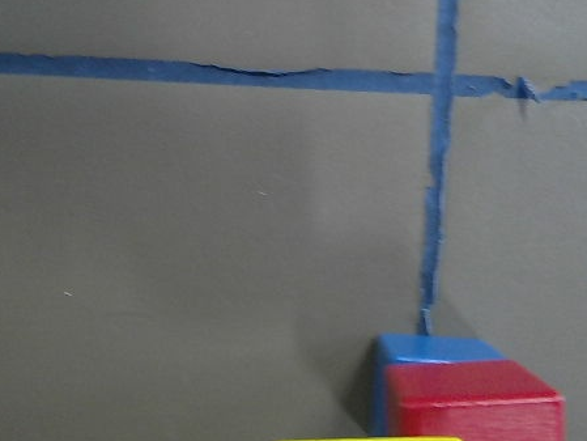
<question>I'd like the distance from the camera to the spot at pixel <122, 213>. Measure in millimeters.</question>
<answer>288 mm</answer>
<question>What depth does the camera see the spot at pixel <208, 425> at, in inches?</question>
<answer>11.2 in</answer>
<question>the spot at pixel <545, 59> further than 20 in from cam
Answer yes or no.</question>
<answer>No</answer>
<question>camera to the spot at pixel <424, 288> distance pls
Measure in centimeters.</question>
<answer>28.0 cm</answer>
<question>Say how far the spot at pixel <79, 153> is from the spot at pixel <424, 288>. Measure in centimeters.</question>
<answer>17.2 cm</answer>
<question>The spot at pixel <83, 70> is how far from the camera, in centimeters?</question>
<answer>28.9 cm</answer>
